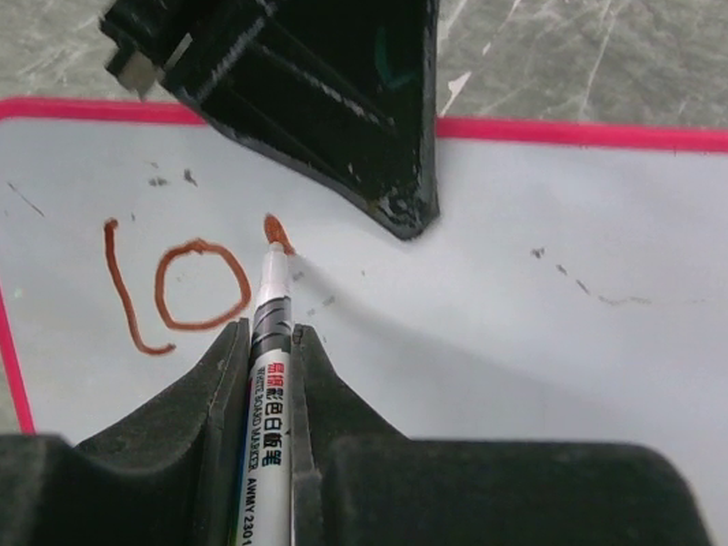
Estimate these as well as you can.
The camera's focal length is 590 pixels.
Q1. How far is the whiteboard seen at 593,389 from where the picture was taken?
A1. Approximately 0.202 m.

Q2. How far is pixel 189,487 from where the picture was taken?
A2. Approximately 0.065 m.

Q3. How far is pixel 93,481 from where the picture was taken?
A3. Approximately 0.041 m.

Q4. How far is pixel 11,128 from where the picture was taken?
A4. Approximately 0.166 m.

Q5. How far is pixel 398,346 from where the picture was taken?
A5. Approximately 0.194 m.

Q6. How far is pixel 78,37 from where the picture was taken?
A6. Approximately 0.432 m.

